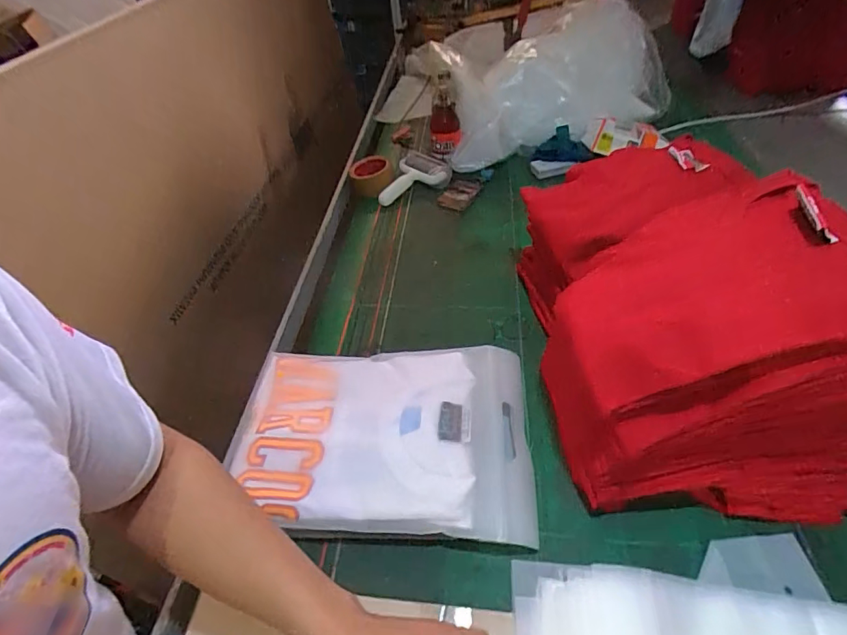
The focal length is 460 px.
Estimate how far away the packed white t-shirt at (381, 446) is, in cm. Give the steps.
Endpoints: (227, 460), (532, 460)
Real size ≈ 37.3 cm
Size in the image = 532 - 227 = 305 px
Depth = focal length × real size / size in the image = 460 × 37.3 / 305 = 56.3 cm
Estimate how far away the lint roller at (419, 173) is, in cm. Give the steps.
Endpoints: (377, 197), (451, 169)
Real size ≈ 17.8 cm
Size in the image = √((451 - 377)² + (197 - 169)²) = 79 px
Depth = focal length × real size / size in the image = 460 × 17.8 / 79 = 103.6 cm
